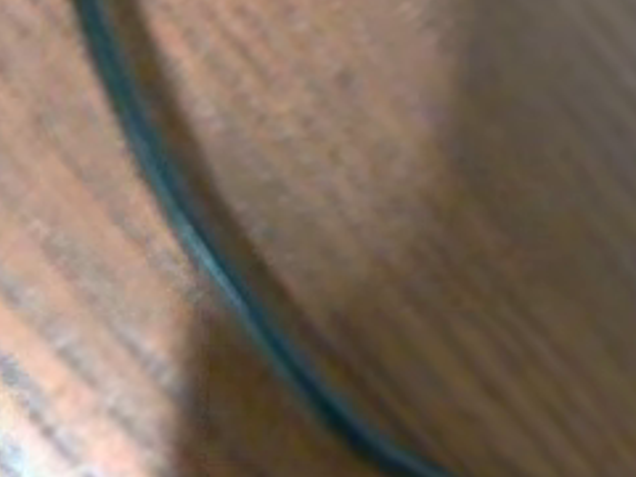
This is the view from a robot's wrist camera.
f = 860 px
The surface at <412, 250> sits 0.131 m from the camera.
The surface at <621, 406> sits 0.133 m from the camera.
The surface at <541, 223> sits 0.134 m from the camera.
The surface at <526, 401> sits 0.131 m from the camera.
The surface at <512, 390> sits 0.131 m from the camera.
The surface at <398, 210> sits 0.132 m from the camera.
